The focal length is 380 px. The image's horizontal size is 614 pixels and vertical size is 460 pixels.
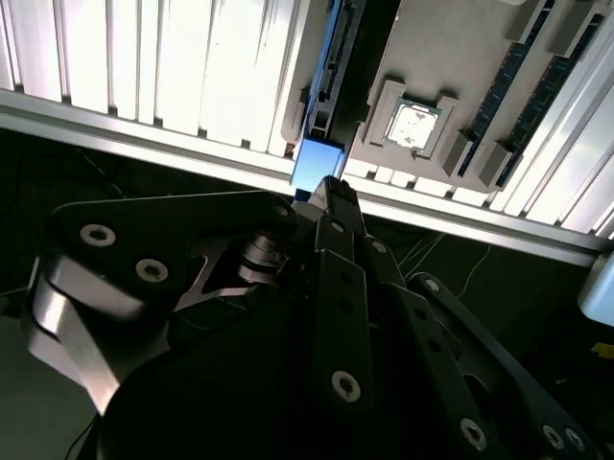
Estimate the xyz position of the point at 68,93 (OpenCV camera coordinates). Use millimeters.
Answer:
(-207, -118, 327)

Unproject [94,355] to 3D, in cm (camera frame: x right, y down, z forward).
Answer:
(-3.8, 2.3, 6.7)

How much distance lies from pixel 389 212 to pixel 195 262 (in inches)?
11.92

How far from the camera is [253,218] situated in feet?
0.345

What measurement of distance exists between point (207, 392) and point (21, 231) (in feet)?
5.583

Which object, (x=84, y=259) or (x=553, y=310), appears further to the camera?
(x=553, y=310)

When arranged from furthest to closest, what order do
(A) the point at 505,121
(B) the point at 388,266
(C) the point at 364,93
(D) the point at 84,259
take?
(A) the point at 505,121, (C) the point at 364,93, (B) the point at 388,266, (D) the point at 84,259

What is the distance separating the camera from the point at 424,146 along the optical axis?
323 mm

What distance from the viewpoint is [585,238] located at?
1.272ft

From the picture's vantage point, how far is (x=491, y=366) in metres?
0.100

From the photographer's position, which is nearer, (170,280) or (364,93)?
(170,280)

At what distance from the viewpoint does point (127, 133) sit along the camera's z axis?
0.345 meters

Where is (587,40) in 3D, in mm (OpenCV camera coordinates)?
(198, -132, 264)

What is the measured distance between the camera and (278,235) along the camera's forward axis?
0.112 metres

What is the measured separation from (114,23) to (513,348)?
6.371ft

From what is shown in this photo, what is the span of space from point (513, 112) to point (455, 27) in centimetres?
8.8

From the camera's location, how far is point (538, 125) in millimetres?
292

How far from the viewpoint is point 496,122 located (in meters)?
0.321

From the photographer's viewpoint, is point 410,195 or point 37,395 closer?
point 410,195

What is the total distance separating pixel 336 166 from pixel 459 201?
0.762 ft

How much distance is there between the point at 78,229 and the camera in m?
0.072

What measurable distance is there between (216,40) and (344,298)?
0.281 m

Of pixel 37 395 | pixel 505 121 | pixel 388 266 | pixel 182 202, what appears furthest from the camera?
pixel 37 395
